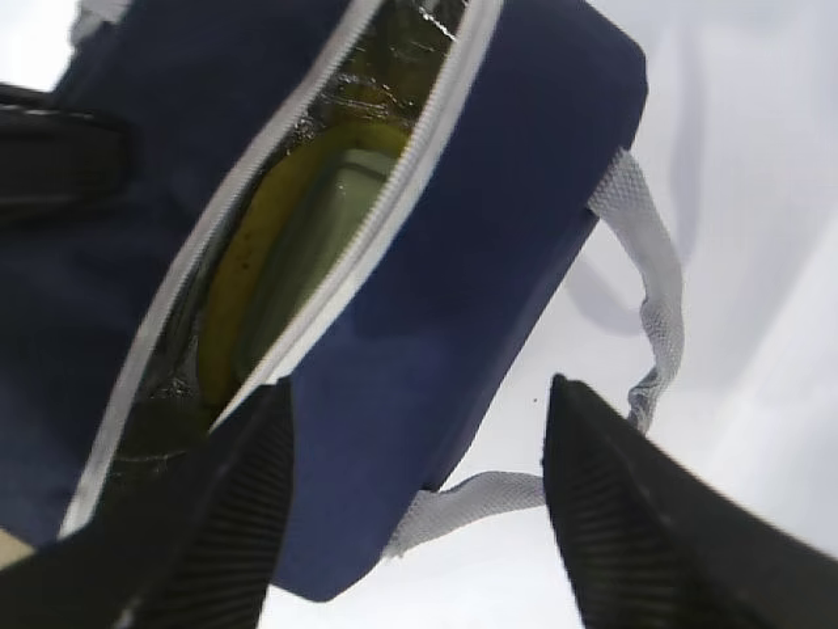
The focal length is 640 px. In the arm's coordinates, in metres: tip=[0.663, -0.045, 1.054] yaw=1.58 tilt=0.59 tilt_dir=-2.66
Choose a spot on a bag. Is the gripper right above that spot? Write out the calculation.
Bag: pixel (472, 223)
Spot straight below the gripper: (538, 375)
Error right in the picture ≈ 0.004 m
Error up in the picture ≈ 0.045 m
Picture right, in the arm's axes = (cos(yaw), sin(yaw)) = (cos(1.58), sin(1.58)) = (-0.009, 1.000)
Picture up, in the arm's axes = (-sin(yaw), cos(yaw)) = (-1.000, -0.009)
Move = error right × picture right + error up × picture up = 0.004 × (-0.009, 1.000) + 0.045 × (-1.000, -0.009) = (-0.045, 0.004) m
Goal = tip + move = (0.663, -0.045) + (-0.045, 0.004) = (0.618, -0.041) m
Length of the move = √((-0.045)² + 0.004²) = 0.045 m
Lined up (within 0.02 m)? 0.045 ≥ 0.02, so no
